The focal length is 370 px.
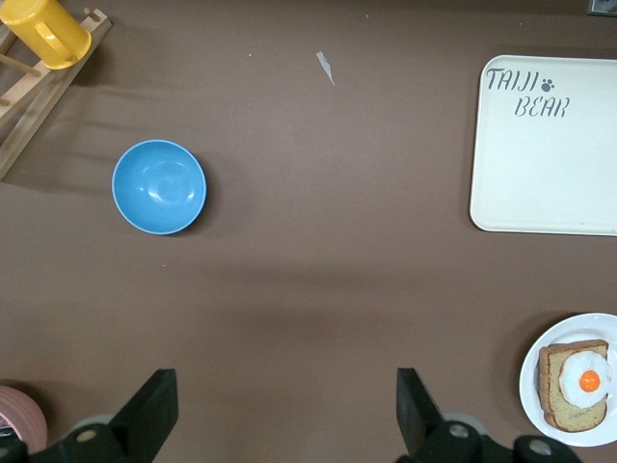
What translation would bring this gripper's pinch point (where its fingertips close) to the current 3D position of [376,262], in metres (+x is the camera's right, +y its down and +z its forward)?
(0.113, -0.019, 0.430)

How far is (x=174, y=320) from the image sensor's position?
605 millimetres

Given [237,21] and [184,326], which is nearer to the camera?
[237,21]

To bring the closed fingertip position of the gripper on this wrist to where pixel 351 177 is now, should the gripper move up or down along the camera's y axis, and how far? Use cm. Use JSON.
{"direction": "up", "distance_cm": 15.2}

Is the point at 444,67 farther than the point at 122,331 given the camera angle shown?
No

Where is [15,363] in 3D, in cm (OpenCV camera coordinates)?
(-49.0, 21.1, 61.3)

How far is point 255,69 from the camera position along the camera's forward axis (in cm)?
56.2

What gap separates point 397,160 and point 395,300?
0.726 feet

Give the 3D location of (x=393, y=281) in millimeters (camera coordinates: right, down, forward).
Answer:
(131, 73, 597)

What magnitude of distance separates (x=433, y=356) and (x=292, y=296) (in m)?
0.251

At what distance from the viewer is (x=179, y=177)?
22.23 inches

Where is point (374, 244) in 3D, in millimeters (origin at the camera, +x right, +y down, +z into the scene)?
(99, 14, 591)

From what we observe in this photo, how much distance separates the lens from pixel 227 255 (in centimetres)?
59.3

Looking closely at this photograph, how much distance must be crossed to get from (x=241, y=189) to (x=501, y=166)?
0.404 meters

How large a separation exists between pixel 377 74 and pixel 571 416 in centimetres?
60.7

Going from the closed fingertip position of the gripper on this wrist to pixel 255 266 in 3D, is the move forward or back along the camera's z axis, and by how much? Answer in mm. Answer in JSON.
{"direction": "forward", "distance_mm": 431}

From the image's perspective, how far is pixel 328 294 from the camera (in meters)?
0.600

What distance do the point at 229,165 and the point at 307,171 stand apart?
12.0 cm

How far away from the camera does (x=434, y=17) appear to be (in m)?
0.553

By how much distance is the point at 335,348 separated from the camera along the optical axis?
1.998 ft

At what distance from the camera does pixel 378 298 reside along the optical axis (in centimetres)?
60.0

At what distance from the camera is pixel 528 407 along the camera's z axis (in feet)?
1.936

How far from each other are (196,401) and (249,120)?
46.7 centimetres

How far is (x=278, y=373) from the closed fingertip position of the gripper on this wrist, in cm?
48.1
